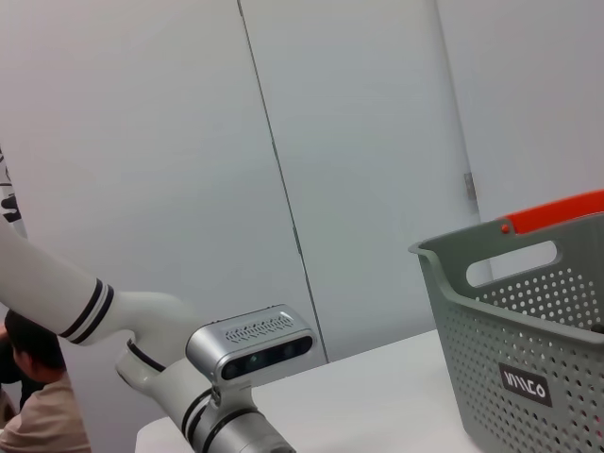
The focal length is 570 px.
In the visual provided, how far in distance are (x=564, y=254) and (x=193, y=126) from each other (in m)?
0.553

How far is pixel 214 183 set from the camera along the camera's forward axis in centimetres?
89.4

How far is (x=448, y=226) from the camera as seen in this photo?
0.945m

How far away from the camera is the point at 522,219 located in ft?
2.030

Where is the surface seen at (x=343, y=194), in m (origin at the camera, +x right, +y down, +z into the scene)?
(0.057, -0.055, 0.922)

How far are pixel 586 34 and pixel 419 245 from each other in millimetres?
327

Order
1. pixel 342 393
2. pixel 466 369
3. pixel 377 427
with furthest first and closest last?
1. pixel 342 393
2. pixel 377 427
3. pixel 466 369

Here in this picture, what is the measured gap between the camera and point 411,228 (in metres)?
0.940

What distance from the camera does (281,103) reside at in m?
0.895

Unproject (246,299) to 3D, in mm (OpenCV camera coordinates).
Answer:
(-98, 113, 915)

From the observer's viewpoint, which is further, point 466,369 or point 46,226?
point 46,226

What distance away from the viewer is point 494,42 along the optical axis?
80.1 centimetres

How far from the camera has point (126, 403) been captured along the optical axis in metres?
0.891

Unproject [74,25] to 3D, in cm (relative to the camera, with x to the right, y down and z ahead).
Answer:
(-34.1, -29.7, 84.4)

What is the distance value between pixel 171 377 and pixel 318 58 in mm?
563

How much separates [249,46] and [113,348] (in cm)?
50.8

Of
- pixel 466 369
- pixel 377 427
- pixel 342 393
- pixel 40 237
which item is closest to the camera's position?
pixel 466 369

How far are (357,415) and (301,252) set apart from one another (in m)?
0.317

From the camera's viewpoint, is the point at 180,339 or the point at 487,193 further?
the point at 487,193

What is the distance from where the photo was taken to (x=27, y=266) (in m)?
0.484

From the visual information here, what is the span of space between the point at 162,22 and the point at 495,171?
54.6 centimetres

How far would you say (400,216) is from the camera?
936 millimetres

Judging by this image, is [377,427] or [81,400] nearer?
[377,427]
